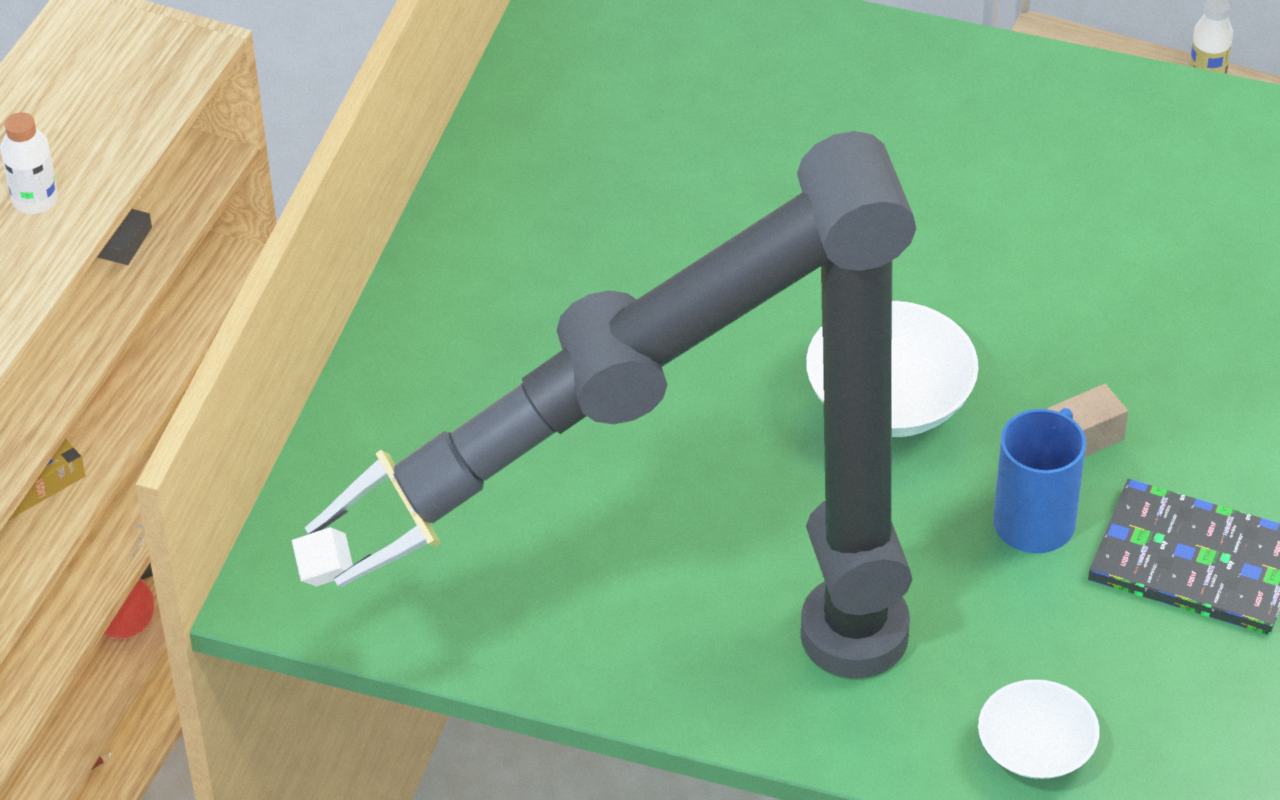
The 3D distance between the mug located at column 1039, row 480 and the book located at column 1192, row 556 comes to 0.17 meters.
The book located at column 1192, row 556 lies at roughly 3.19 meters from the camera.
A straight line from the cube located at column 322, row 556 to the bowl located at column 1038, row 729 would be 0.66 meters long.
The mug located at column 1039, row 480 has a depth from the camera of 3.13 meters.
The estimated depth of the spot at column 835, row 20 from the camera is 3.69 meters.
